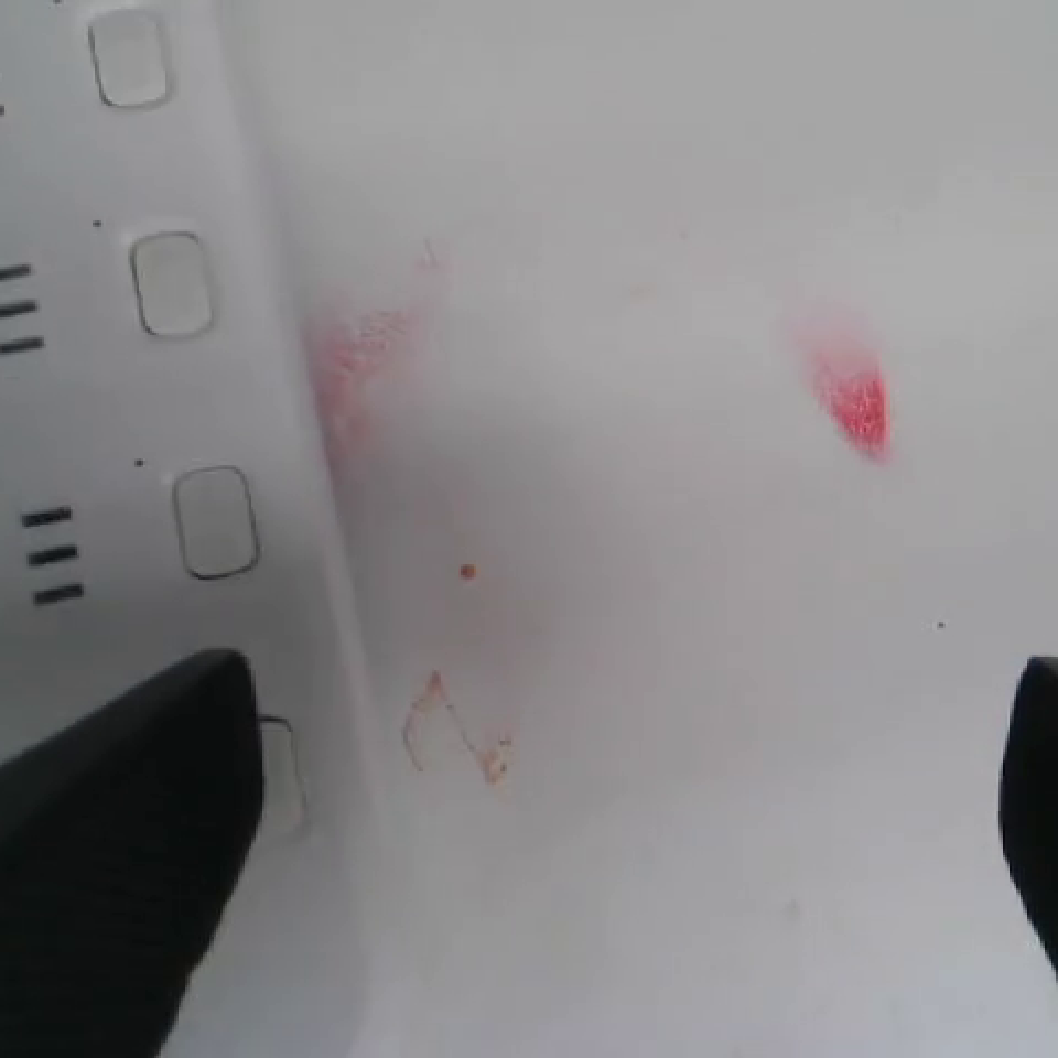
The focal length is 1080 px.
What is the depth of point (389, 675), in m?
0.207
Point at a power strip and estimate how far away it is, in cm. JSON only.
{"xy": [124, 490], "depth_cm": 17.9}
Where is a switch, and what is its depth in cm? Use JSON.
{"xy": [217, 534], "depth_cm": 18.0}
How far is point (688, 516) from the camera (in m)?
0.220
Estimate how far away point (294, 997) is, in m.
0.171
